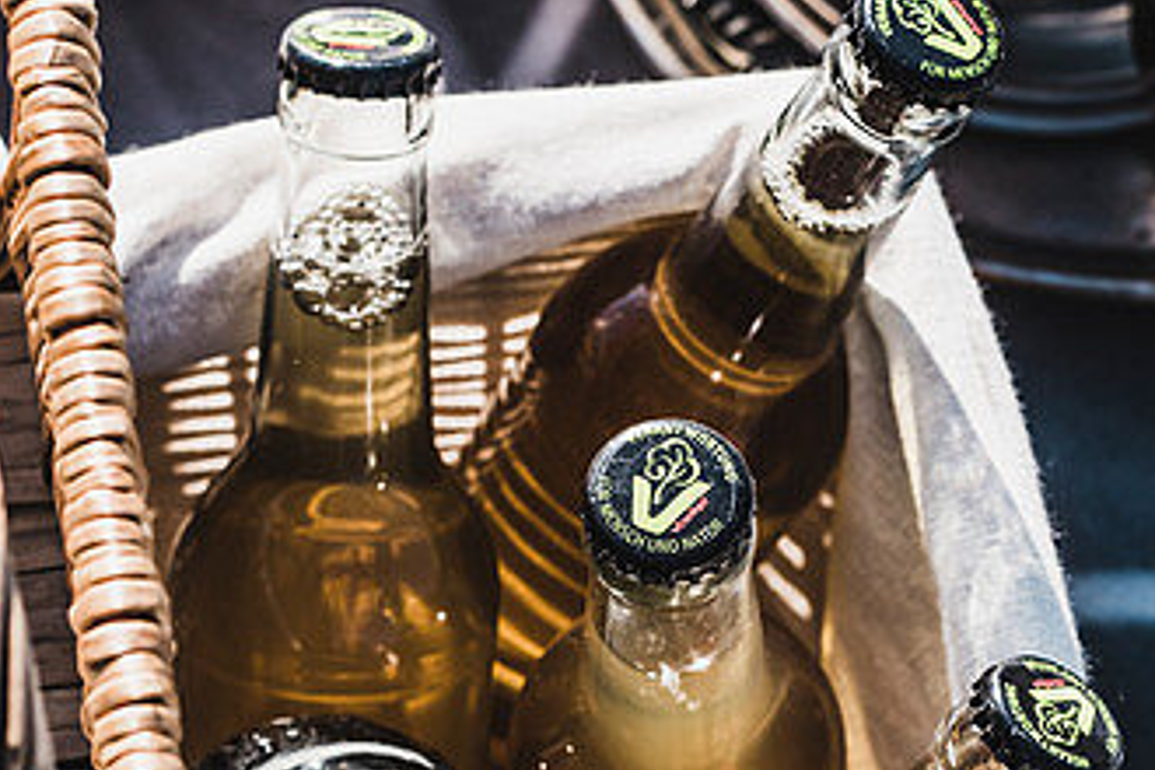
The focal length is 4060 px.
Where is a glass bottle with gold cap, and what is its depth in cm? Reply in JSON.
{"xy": [344, 435], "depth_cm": 80.7}
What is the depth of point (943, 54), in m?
0.742
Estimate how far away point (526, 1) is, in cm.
102.7
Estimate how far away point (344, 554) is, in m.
0.827
